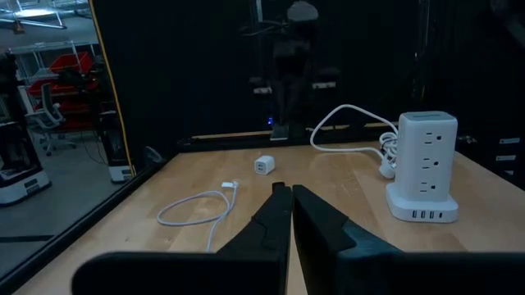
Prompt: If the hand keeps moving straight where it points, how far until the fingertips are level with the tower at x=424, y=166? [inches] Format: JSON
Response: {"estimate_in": 9.8}

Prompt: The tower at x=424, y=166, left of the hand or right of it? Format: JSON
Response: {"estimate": "right"}

